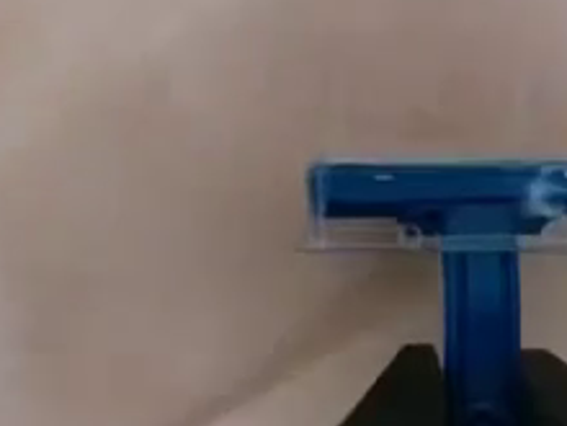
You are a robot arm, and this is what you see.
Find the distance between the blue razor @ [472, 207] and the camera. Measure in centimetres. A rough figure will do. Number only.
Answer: 9
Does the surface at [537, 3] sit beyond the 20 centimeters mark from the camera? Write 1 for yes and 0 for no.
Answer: 0
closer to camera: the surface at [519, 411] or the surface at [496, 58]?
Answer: surface at [519, 411]
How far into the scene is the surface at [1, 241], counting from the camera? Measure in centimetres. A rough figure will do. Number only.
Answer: 12
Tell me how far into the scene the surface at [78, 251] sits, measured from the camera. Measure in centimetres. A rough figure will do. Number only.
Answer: 12
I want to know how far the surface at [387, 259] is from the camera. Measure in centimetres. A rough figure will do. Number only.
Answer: 12
